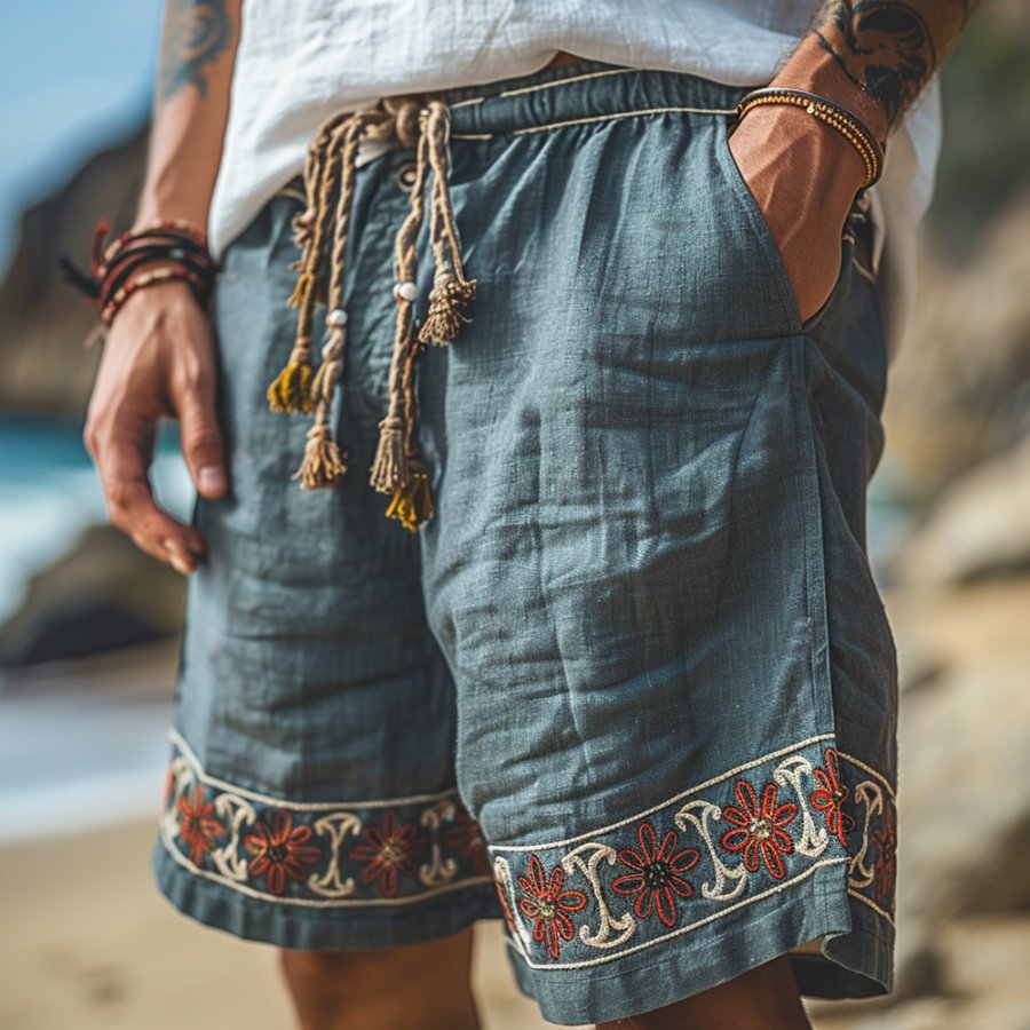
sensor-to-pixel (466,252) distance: 40 inches
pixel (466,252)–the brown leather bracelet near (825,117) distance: 7 inches
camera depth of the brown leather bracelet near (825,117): 37 inches
